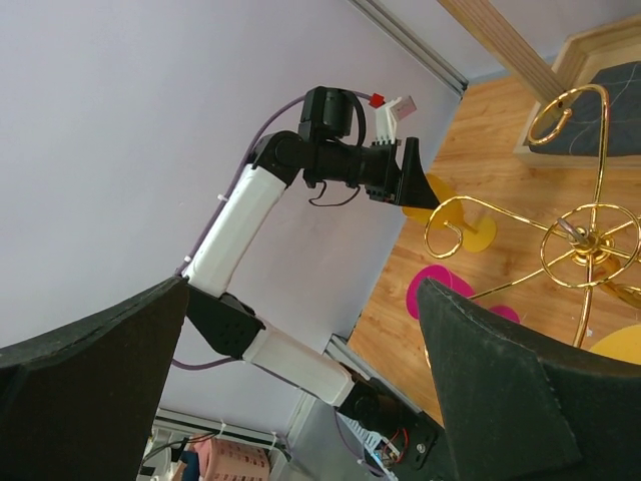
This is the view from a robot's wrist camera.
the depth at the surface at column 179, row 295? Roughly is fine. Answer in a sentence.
The camera is separated from the surface at column 179, row 295 by 14cm.
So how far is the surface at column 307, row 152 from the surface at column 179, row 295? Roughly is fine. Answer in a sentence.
Between the surface at column 307, row 152 and the surface at column 179, row 295, the distance is 41cm.
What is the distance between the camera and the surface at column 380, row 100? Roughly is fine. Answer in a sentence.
In camera coordinates, the surface at column 380, row 100 has a depth of 59cm.
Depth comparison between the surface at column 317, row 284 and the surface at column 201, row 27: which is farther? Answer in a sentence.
Measured from the camera, the farther of the surface at column 317, row 284 and the surface at column 201, row 27 is the surface at column 317, row 284.
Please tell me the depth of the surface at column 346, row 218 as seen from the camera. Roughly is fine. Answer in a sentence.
The surface at column 346, row 218 is at a depth of 96cm.
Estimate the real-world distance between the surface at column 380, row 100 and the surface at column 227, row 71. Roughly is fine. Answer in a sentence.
The distance separating the surface at column 380, row 100 and the surface at column 227, row 71 is roughly 37cm.
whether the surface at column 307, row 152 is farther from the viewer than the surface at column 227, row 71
no
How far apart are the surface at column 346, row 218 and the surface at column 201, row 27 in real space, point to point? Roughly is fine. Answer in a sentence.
The actual distance between the surface at column 346, row 218 and the surface at column 201, row 27 is close to 51cm.
